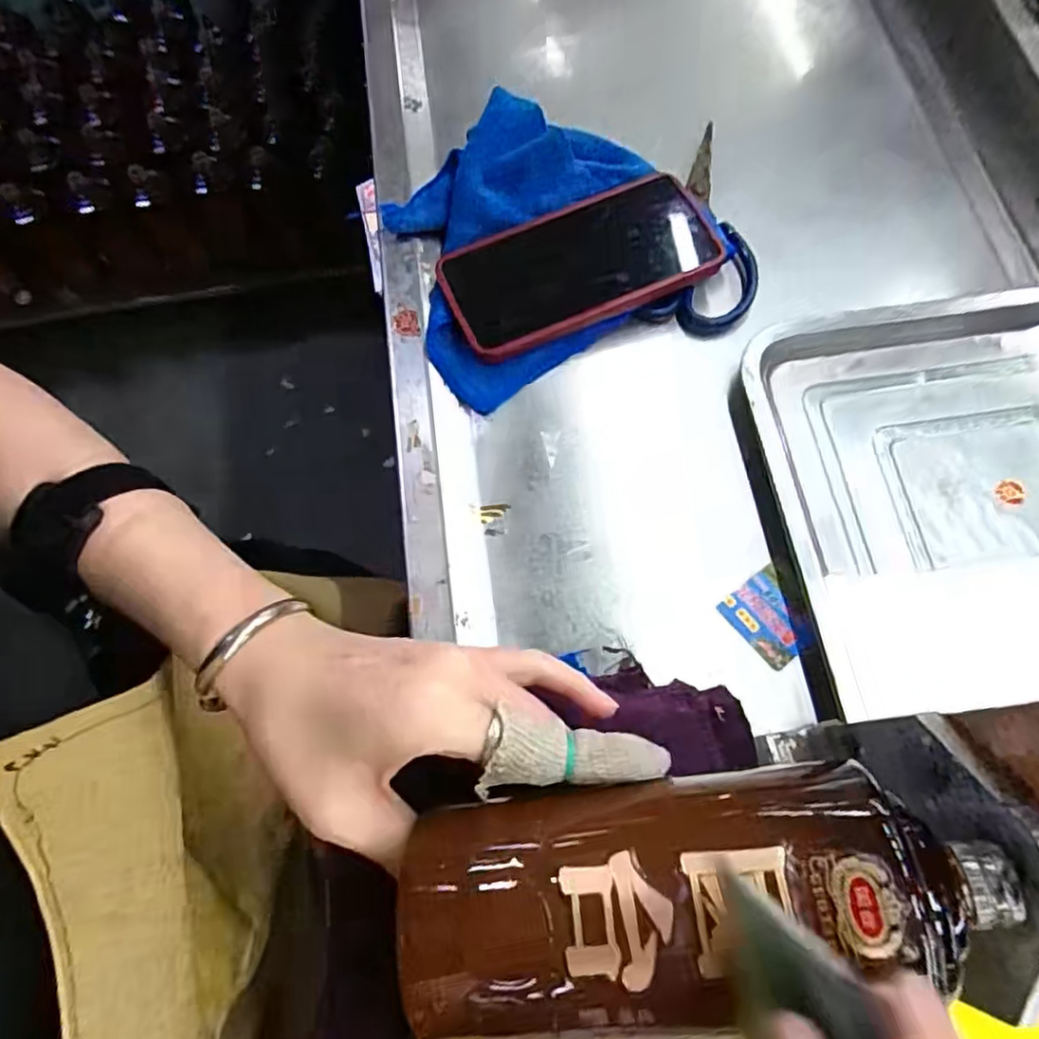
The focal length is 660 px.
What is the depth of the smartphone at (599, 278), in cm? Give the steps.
Edges: (453, 316), (707, 216)
Real span across the line of sight ≈ 16.9 cm
Span in pixels = √((707 - 453)² + (316 - 216)²) = 273 px
Depth = focal length · real span / span in pixels = 660 · 16.9 / 273 = 40.9 cm
